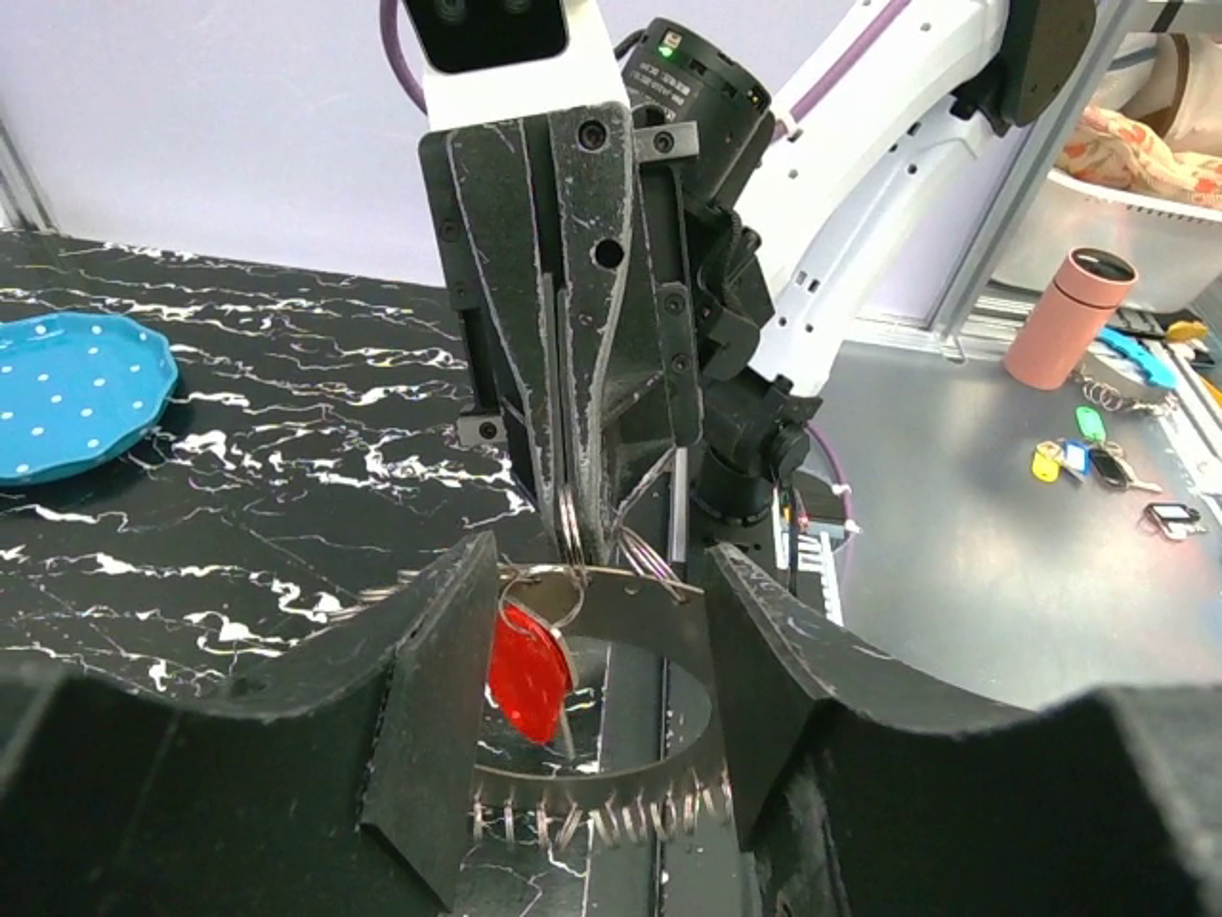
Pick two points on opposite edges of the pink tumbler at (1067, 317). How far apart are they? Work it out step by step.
Real span: about 6.2 cm
Endpoints: (1041, 300), (1095, 336)
Apparent span = sqrt((1095 - 1041)^2 + (336 - 300)^2) = 65 px
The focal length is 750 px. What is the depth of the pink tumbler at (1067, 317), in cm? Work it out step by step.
Depth = focal length * real span / apparent span = 750 * 6.2 / 65 = 71.5 cm
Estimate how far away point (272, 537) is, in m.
0.552
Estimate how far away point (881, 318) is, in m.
0.831
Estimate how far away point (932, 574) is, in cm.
59.7
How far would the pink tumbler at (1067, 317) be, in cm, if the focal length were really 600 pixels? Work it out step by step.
Depth = focal length * real span / apparent span = 600 * 6.2 / 65 = 57.2 cm
